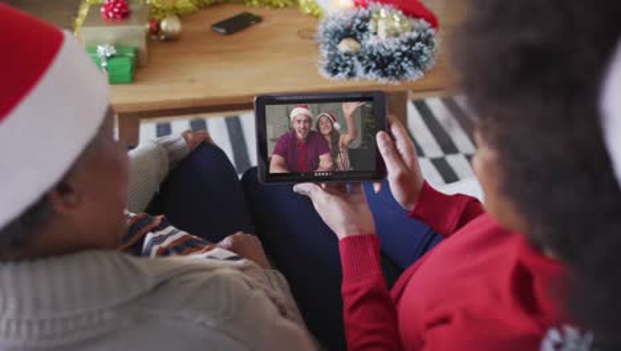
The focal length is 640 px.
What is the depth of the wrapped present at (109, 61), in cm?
145.0
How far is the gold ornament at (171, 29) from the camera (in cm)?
160.5
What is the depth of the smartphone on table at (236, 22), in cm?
169.3
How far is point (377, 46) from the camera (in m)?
1.510
